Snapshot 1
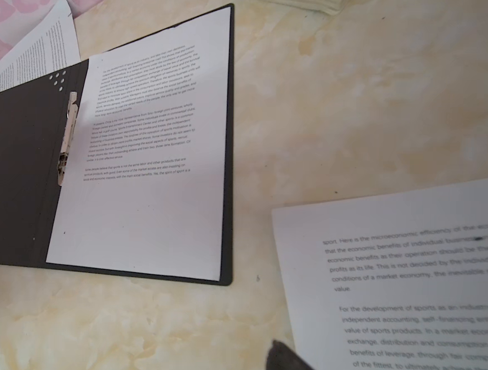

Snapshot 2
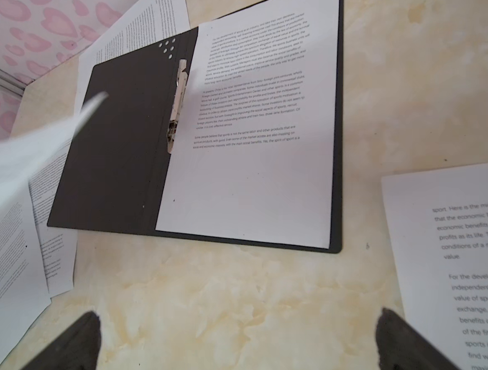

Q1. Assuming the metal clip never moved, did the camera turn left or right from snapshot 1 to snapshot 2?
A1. Left

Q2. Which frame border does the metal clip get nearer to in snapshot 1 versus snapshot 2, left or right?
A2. Left

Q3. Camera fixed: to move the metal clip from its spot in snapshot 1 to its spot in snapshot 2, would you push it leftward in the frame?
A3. No

